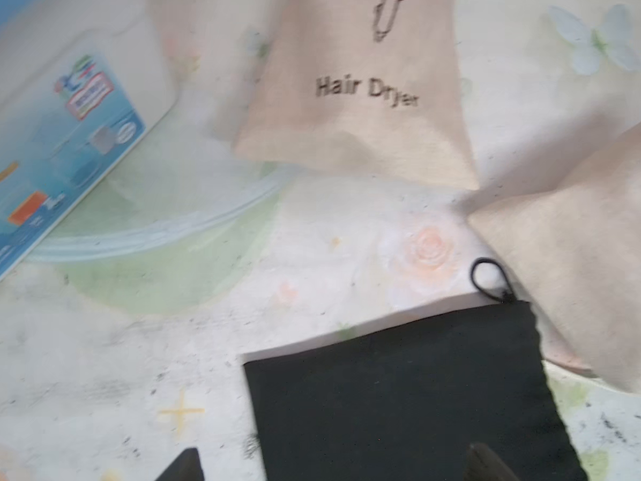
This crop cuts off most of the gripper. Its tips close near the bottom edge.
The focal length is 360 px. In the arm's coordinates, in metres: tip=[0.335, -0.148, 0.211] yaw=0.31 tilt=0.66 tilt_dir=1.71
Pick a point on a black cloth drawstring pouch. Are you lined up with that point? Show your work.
Black cloth drawstring pouch: pixel (373, 410)
Spot straight below the gripper: (307, 378)
Gap right in the image ≈ 0.053 m
Gap up in the image ≈ -0.024 m
Image right, in the arm's axes = (cos(yaw), sin(yaw)) = (cos(0.31), sin(0.31)) = (0.952, 0.305)
Image up, in the arm's axes = (-sin(yaw), cos(yaw)) = (-0.305, 0.952)
Move = gap right × image right + gap up × image up = 0.053 × (0.952, 0.305) + (-0.024) × (-0.305, 0.952) = (0.058, -0.007) m
Target = tip + move = (0.335, -0.148) + (0.058, -0.007) = (0.393, -0.155) m
Distance to move = √(0.058² + (-0.007)²) = 0.058 m
Lined up (within 0.02 m)? 0.058 ≥ 0.02, so no
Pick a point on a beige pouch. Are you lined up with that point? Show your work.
Beige pouch: pixel (613, 249)
Spot straight below the gripper: (307, 378)
Gap right in the image ≈ 0.225 m
Gap up in the image ≈ 0.091 m
Image right, in the arm's axes = (cos(yaw), sin(yaw)) = (cos(0.31), sin(0.31)) = (0.952, 0.305)
Image up, in the arm's axes = (-sin(yaw), cos(yaw)) = (-0.305, 0.952)
Move = gap right × image right + gap up × image up = 0.225 × (0.952, 0.305) + 0.091 × (-0.305, 0.952) = (0.186, 0.155) m
Target = tip + move = (0.335, -0.148) + (0.186, 0.155) = (0.521, 0.007) m
Distance to move = √(0.186² + 0.155²) = 0.242 m
Lined up (within 0.02 m)? 0.242 ≥ 0.02, so no
